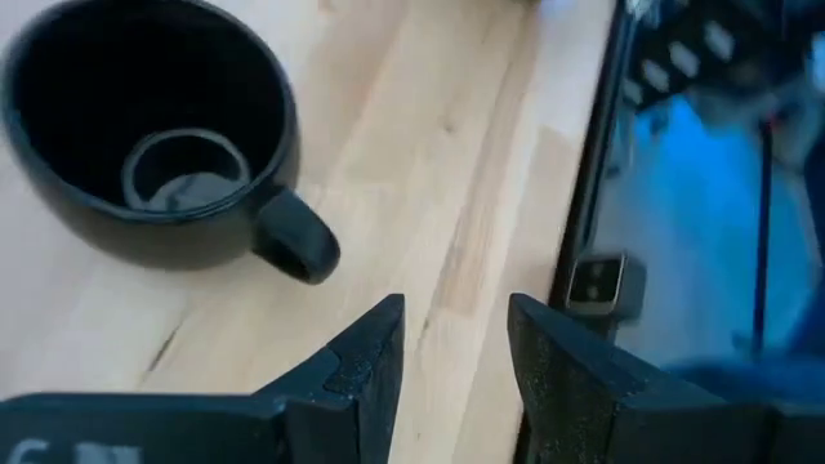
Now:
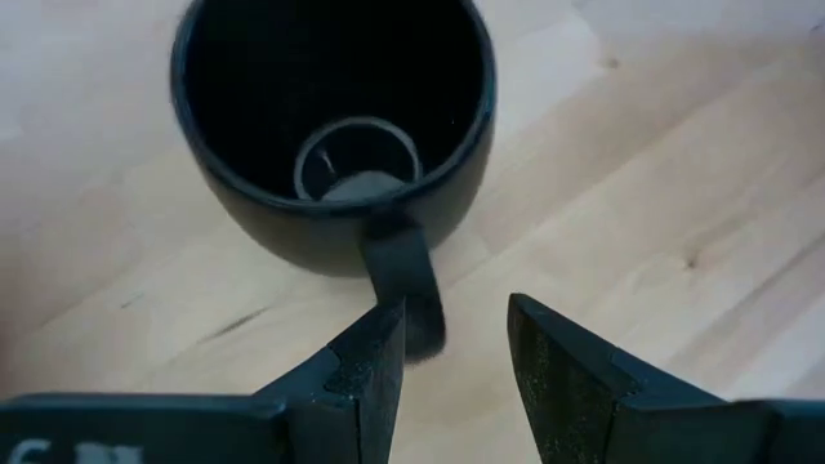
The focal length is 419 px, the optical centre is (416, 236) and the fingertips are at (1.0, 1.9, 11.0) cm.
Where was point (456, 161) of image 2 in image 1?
[287, 141]
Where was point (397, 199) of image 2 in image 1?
[257, 185]
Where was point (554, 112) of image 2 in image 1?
[313, 59]
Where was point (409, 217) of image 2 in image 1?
[272, 187]
